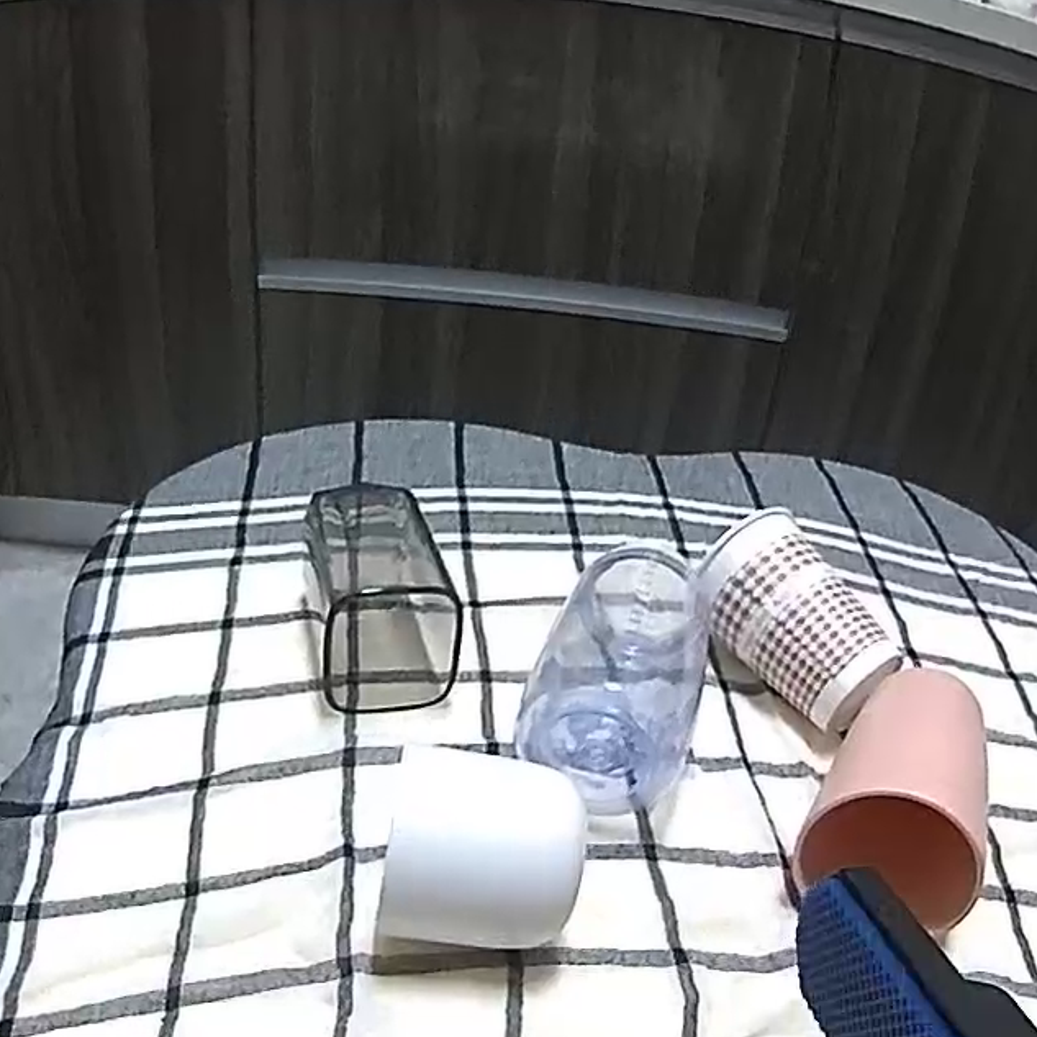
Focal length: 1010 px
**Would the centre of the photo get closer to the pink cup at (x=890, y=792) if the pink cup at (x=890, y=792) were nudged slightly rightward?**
no

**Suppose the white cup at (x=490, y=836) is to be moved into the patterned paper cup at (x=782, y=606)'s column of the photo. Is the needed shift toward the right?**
yes

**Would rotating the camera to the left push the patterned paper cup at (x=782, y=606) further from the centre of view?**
yes

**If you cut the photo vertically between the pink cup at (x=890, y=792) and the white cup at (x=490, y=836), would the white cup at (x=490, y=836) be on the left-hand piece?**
yes

